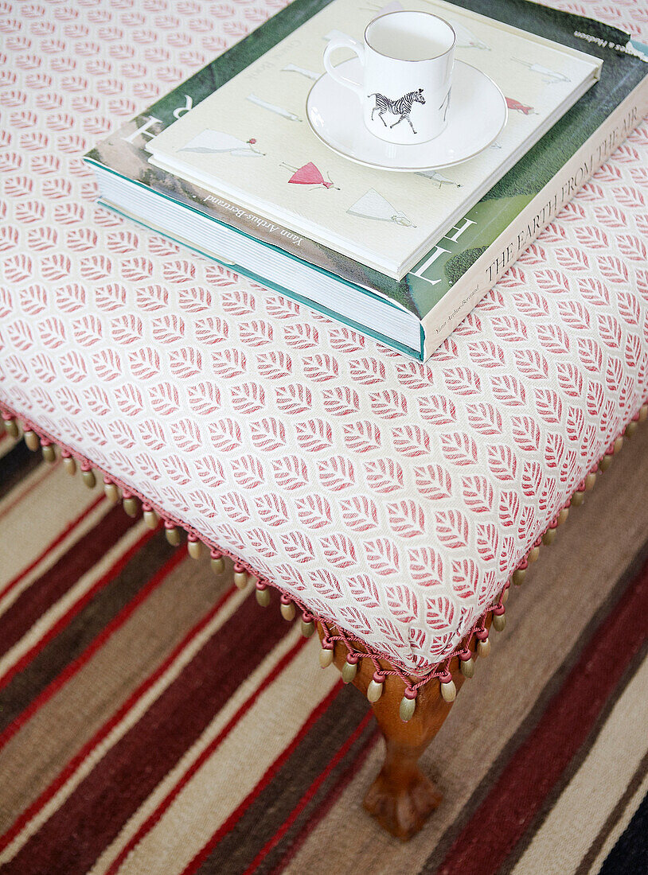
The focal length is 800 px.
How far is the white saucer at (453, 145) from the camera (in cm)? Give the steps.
Opposite edges: (311, 127), (507, 107)
Actual size ~ 13.4 cm
Size in the image = sqrt((507 - 311)**2 + (127 - 107)**2) = 197 px
Distance from the camera = focal length * actual size / size in the image = 800 * 13.4 / 197 = 54.4 cm
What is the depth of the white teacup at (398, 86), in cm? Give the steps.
Opposite edges: (398, 10), (398, 144)
Actual size ~ 8.8 cm
Size in the image = 144 - 10 = 134 px
Distance from the camera = focal length * actual size / size in the image = 800 * 8.8 / 134 = 52.5 cm
